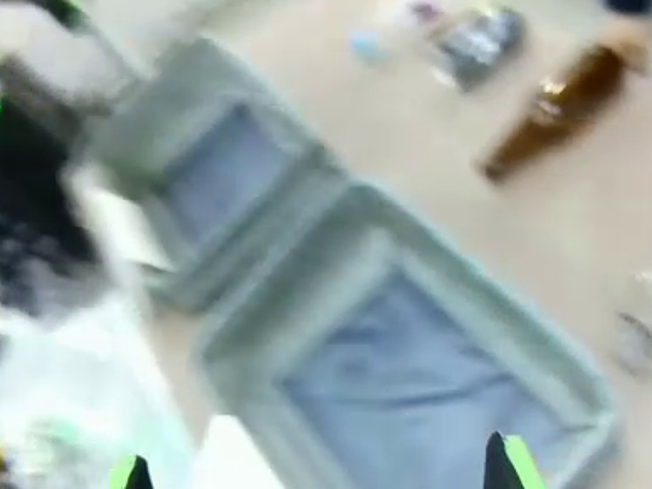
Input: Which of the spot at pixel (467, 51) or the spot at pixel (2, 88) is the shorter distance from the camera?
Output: spot at pixel (467, 51)
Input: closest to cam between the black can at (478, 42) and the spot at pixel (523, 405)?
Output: spot at pixel (523, 405)
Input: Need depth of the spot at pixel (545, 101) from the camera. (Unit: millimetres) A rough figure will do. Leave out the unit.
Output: 557
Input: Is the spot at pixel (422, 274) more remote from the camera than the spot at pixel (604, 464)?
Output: Yes
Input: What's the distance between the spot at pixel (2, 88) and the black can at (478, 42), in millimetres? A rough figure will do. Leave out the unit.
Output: 1361
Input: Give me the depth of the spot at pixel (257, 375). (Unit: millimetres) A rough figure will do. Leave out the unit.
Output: 544
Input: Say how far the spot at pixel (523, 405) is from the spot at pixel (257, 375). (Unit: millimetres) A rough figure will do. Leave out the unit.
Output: 235
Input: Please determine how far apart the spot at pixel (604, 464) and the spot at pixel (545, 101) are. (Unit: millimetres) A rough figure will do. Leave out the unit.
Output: 334
